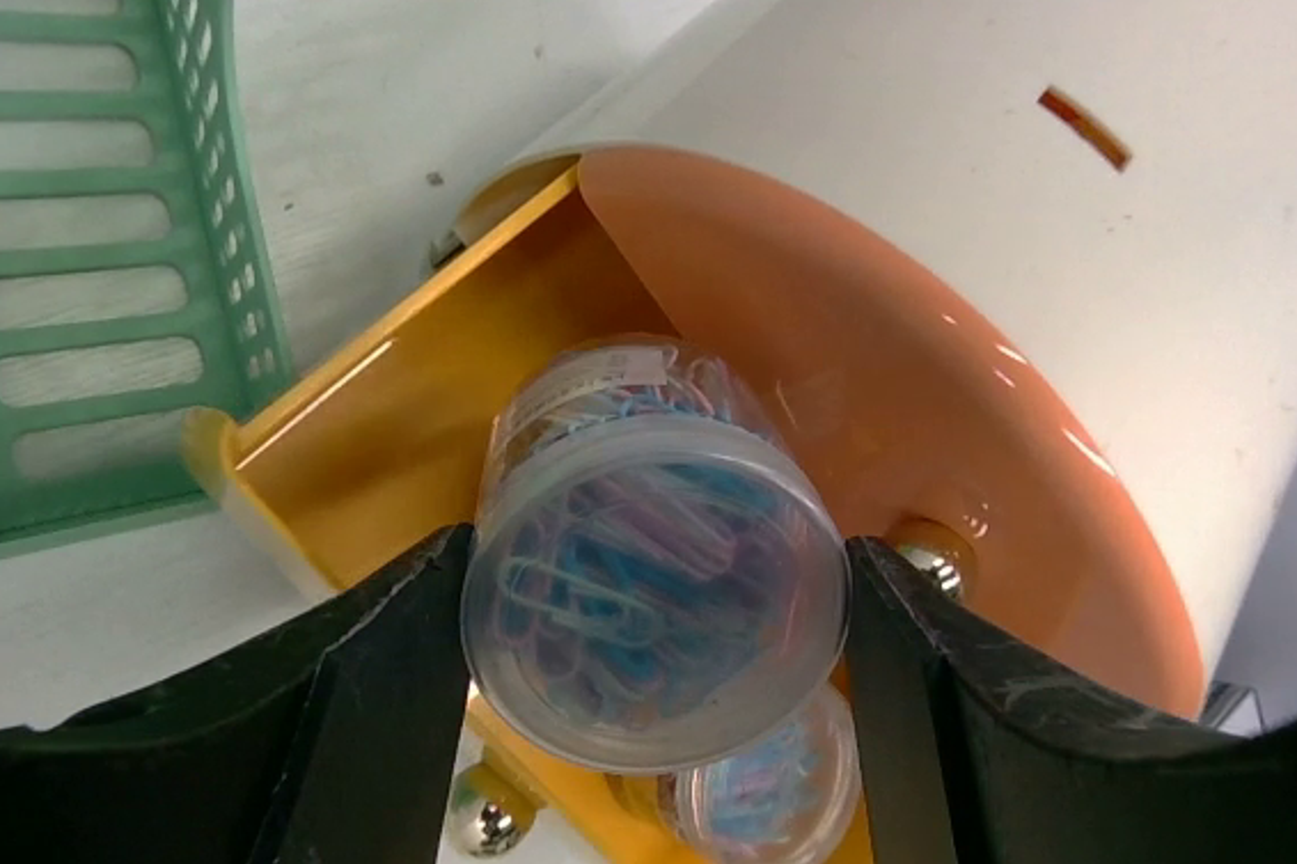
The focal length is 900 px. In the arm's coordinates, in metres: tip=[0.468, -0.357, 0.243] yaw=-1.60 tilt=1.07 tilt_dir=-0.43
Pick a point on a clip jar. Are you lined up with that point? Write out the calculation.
Clip jar: pixel (656, 569)
Going straight down, the gripper lands at: (663, 552)
Error right in the image ≈ -0.010 m
Error up in the image ≈ -0.002 m
Image right, in the arm's axes = (cos(yaw), sin(yaw)) = (cos(-1.60), sin(-1.60)) = (-0.029, -1.000)
Image up, in the arm's axes = (-sin(yaw), cos(yaw)) = (1.000, -0.029)
Move = error right × image right + error up × image up = -0.010 × (-0.029, -1.000) + (-0.002) × (1.000, -0.029) = (-0.002, 0.010) m
Target = tip + move = (0.468, -0.357) + (-0.002, 0.010) = (0.466, -0.347) m
Distance to move = √((-0.002)² + 0.010²) = 0.010 m
Lined up (within 0.02 m)? 0.010 < 0.02, so yes
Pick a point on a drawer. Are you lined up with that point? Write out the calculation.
Drawer: pixel (415, 409)
Going straight down, the gripper lands at: (663, 552)
Error right in the image ≈ -0.005 m
Error up in the image ≈ 0.033 m
Image right, in the arm's axes = (cos(yaw), sin(yaw)) = (cos(-1.60), sin(-1.60)) = (-0.029, -1.000)
Image up, in the arm's axes = (-sin(yaw), cos(yaw)) = (1.000, -0.029)
Move = error right × image right + error up × image up = -0.005 × (-0.029, -1.000) + 0.033 × (1.000, -0.029) = (0.033, 0.004) m
Target = tip + move = (0.468, -0.357) + (0.033, 0.004) = (0.501, -0.353) m
Distance to move = √(0.033² + 0.004²) = 0.033 m
Lined up (within 0.02 m)? 0.033 ≥ 0.02, so no
